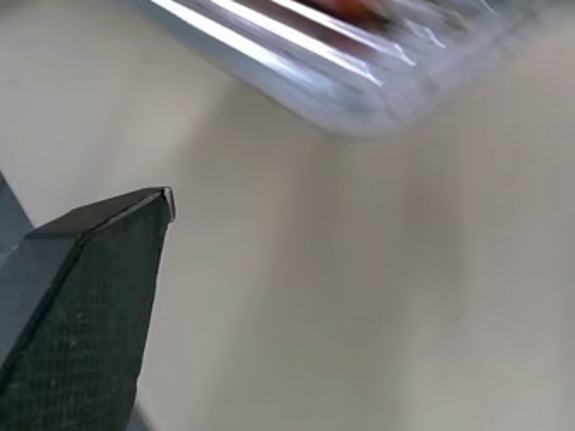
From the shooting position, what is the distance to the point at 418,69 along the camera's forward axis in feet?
0.497

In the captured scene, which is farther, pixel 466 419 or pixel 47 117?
pixel 47 117

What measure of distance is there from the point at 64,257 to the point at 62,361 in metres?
0.011

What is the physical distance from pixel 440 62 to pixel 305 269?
4.45 inches

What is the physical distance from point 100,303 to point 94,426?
0.013 m

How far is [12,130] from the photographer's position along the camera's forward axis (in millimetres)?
315

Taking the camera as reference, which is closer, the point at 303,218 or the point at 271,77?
the point at 271,77

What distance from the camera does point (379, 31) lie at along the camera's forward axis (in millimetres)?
169

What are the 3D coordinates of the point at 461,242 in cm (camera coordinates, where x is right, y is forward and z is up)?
(6.5, 24.7, -1.0)

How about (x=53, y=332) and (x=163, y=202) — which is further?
(x=163, y=202)

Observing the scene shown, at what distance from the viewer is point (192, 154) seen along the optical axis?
29.3cm

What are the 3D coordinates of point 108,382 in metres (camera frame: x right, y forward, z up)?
(-0.020, 0.083, -0.019)

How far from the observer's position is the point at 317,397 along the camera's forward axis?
21.7 cm

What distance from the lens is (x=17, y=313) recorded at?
0.068 meters

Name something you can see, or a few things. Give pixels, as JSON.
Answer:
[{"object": "tray", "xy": [368, 74]}]

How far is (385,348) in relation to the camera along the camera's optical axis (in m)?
0.224

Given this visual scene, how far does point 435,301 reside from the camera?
0.232 m

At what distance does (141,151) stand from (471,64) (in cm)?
18.0
